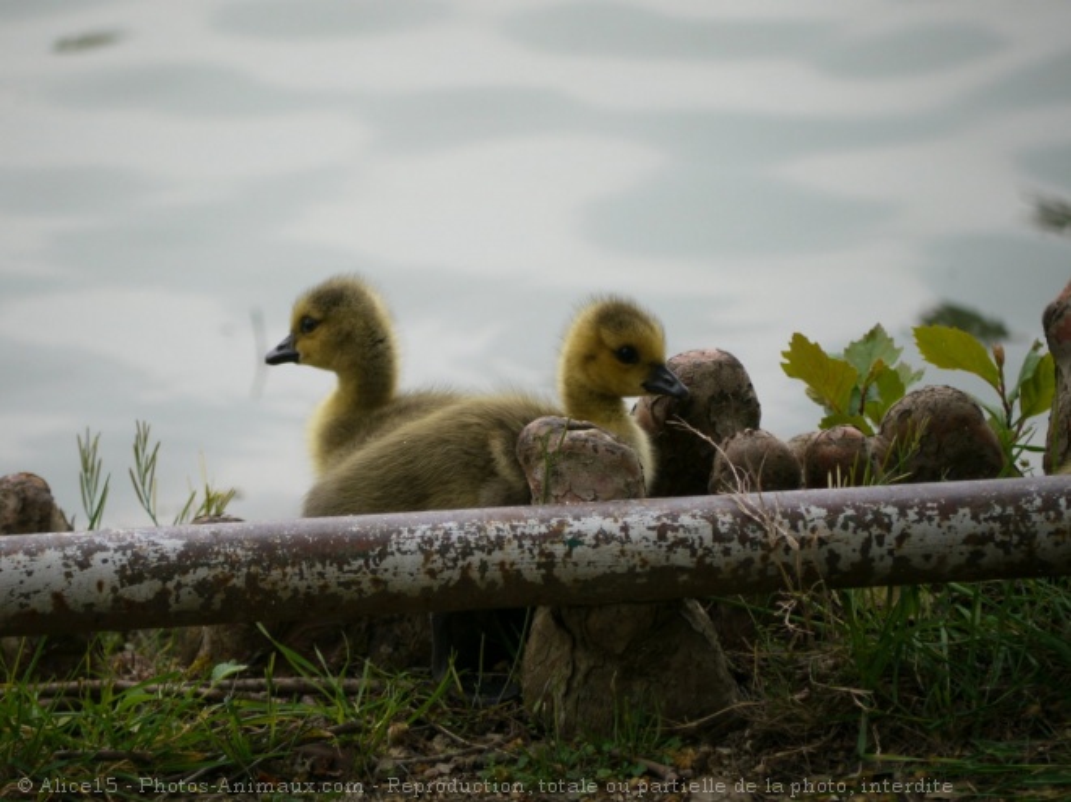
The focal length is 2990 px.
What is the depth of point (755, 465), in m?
7.16
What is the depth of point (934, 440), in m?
7.44
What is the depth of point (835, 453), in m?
7.54
